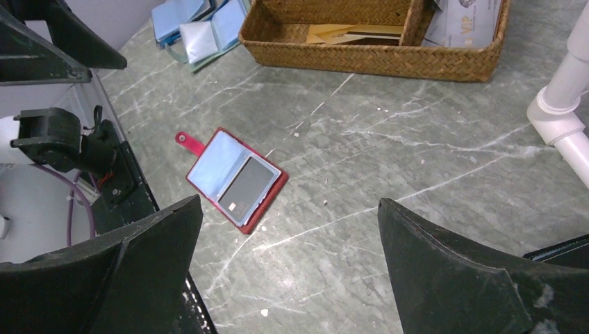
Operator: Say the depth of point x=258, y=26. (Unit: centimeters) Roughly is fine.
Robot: It's roughly 49 centimeters from the lens.
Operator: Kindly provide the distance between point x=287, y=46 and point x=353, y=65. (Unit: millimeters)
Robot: roughly 98 millimeters
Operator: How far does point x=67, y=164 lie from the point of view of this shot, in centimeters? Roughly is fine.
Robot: Maybe 49 centimeters.
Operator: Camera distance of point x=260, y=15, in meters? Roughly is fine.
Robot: Depth: 0.49 meters.
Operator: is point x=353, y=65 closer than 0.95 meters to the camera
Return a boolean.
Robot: True
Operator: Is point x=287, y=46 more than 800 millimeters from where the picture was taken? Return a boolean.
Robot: False
